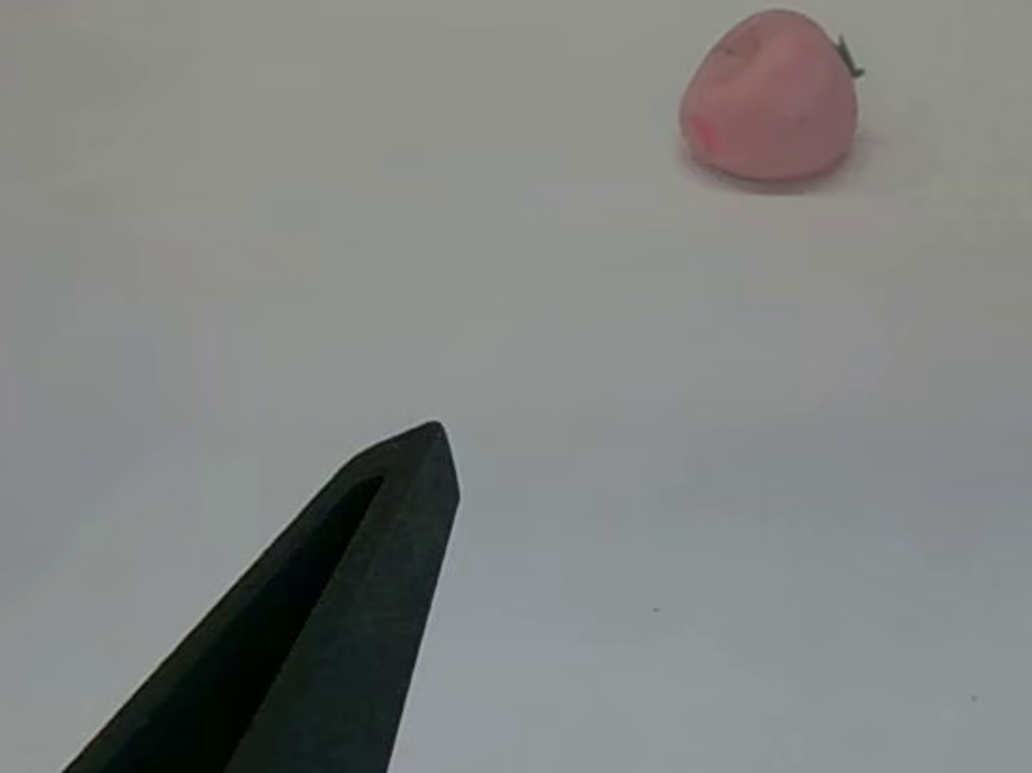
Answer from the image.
**Assuming grippers parked at each side edge of the image and the closer one picks things up, will the right gripper pick up the pale-pink peach?**
Yes.

**If you stood beside the camera facing the same way as the lens, which side is the pale-pink peach on, left or right?**
Right.

